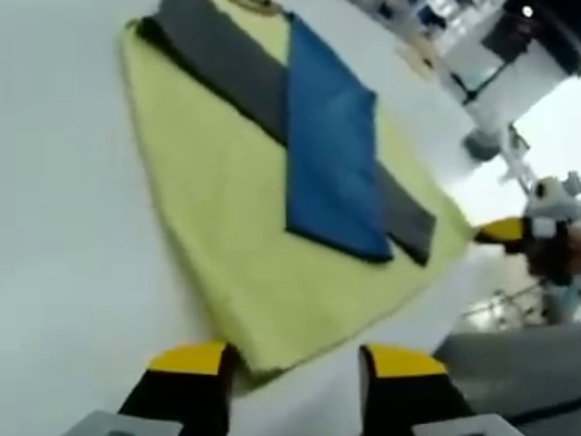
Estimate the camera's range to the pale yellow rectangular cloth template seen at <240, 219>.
About 17.1 centimetres
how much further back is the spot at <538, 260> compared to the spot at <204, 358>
About 25.0 centimetres
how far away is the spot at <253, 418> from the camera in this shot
About 11.6 centimetres
